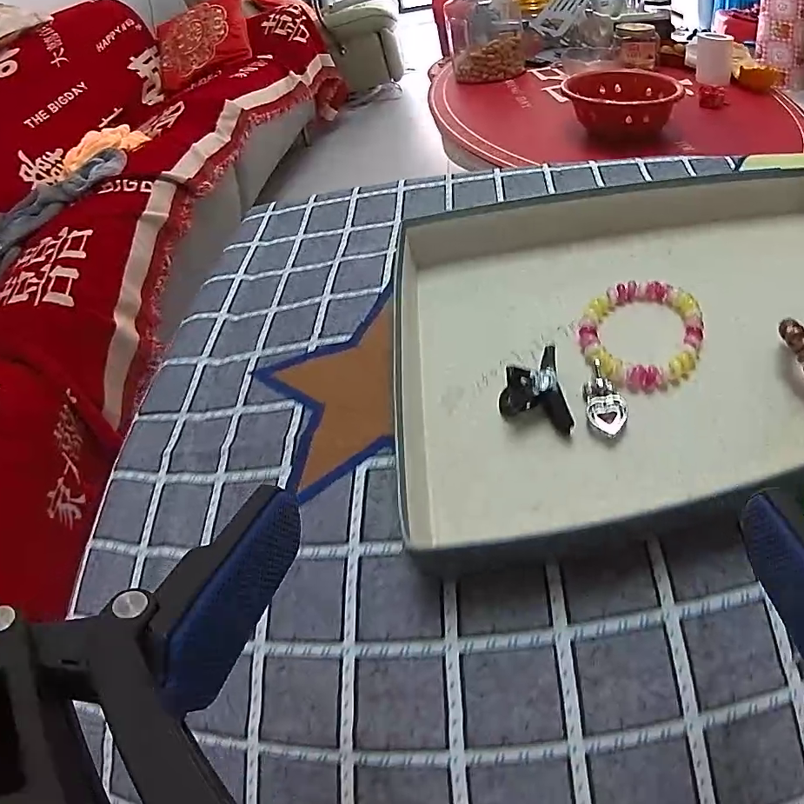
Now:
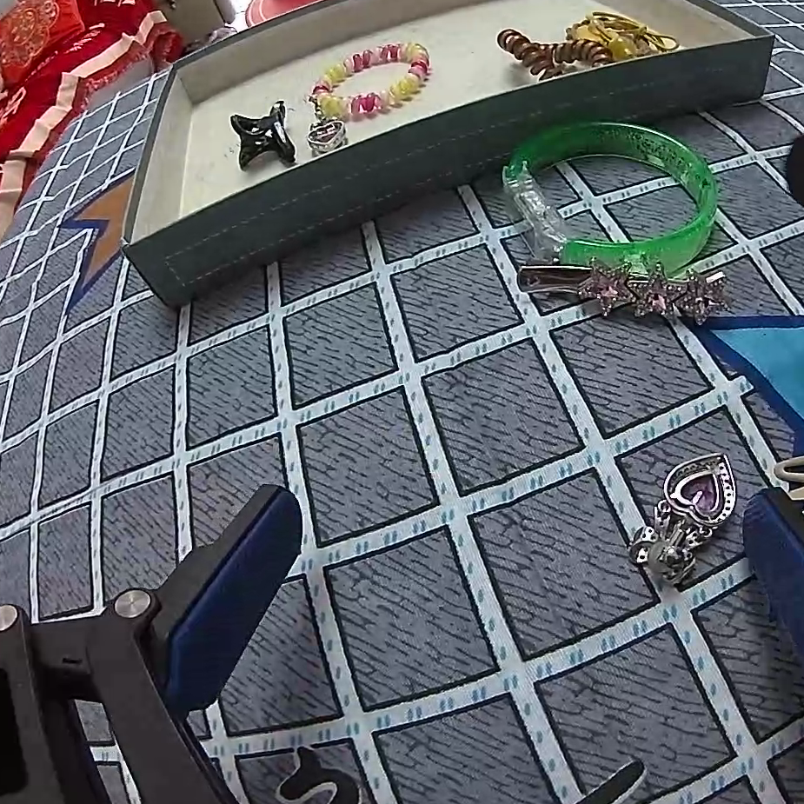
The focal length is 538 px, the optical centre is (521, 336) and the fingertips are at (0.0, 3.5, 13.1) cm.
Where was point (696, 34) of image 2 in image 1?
out of view
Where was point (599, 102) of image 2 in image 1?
out of view
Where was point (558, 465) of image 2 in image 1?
[790, 803]
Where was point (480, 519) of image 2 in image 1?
out of view
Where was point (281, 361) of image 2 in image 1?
[569, 686]
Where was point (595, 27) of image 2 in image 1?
out of view
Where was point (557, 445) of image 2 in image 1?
[794, 789]
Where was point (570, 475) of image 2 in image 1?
out of view
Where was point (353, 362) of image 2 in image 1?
[642, 705]
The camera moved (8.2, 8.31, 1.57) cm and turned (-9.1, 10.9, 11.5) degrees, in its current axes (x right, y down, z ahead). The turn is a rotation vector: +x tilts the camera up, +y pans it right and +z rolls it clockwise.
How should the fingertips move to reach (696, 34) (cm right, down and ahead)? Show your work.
In image 1: out of view, so can't triangulate
Depth: about 25.4 cm
Right of the camera: about 9.7 cm
Down from the camera: about -16.9 cm
From the fingertips = (right, down, depth) - fingertips = (9.7, -16.9, 25.4) - (0.0, 3.5, 13.1) = (9.7, -20.4, 12.3) cm
Would the fingertips close on that exact spot? no
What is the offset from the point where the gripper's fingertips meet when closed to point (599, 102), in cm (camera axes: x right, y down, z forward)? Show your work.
In image 1: out of view, so can't triangulate
Depth: about 19.5 cm
Right of the camera: about 3.0 cm
Down from the camera: about -9.2 cm
From the fingertips = (right, down, depth) - fingertips = (3.0, -9.2, 19.5) - (0.0, 3.5, 13.1) = (3.0, -12.7, 6.4) cm
Would the fingertips close on that exact spot? no
